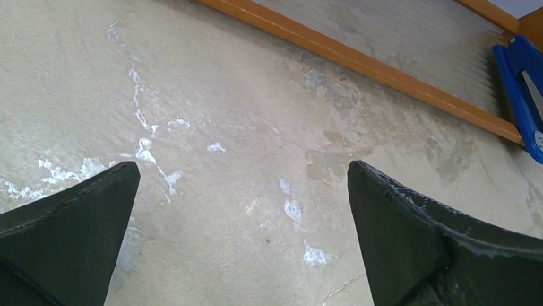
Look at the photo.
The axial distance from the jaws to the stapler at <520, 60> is 9.2 inches.
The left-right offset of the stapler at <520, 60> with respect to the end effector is 12.4 inches right.
